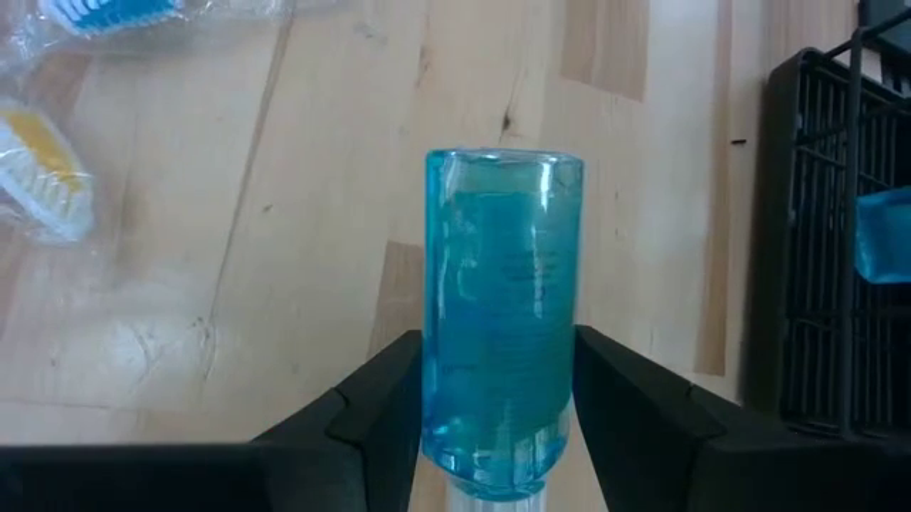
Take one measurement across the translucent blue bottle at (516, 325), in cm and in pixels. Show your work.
Physical span: about 3.1 cm
Opposite edges: (425, 322), (573, 328)
Apparent span = sqrt((573 - 425)^2 + (328 - 322)^2) = 148 px
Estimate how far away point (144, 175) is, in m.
0.12
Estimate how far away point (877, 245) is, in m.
0.18
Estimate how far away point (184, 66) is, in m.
0.13
